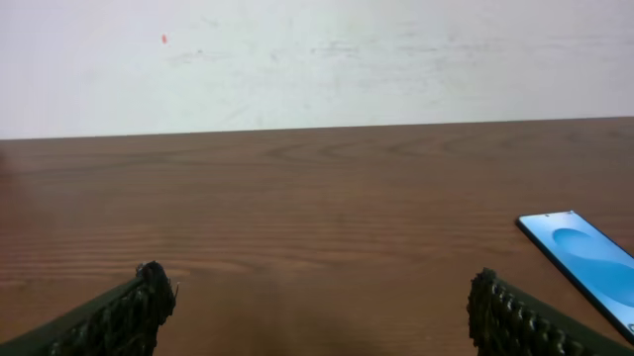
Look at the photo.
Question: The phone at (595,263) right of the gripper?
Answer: Yes

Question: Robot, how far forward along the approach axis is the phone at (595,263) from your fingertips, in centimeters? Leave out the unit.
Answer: 16.5

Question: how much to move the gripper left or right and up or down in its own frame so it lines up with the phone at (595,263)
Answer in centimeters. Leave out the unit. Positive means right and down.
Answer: (26.2, 13.4)

